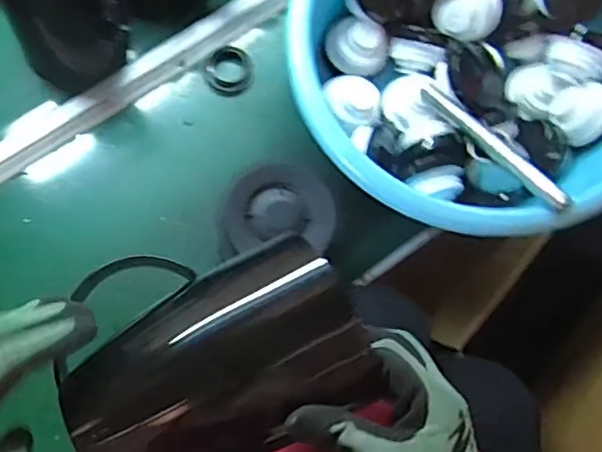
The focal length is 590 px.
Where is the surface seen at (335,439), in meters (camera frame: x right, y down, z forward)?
(0.018, 0.126, 0.348)

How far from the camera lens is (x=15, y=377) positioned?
1.038 ft

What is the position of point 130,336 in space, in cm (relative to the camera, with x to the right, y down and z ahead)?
(-11.4, 7.3, 37.4)

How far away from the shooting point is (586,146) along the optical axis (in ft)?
2.299

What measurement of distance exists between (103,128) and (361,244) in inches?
13.33

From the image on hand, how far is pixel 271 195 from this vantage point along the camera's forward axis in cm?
61.3

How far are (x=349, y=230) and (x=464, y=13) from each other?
272mm

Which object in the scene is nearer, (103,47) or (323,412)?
(323,412)

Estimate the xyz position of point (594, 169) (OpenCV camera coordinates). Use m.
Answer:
(0.289, -0.054, 0.659)

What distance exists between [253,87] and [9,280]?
1.219 feet

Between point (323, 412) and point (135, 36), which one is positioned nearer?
point (323, 412)

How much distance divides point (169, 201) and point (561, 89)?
0.456 m

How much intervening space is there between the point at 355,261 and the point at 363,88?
19.8 cm

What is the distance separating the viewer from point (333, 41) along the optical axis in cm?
73.0

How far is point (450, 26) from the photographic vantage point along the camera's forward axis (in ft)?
2.360

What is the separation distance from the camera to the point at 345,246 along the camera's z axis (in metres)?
0.698

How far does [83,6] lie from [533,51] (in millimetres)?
521

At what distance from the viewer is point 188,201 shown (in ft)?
2.267

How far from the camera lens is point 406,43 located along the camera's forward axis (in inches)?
28.89

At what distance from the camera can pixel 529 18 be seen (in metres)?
0.749
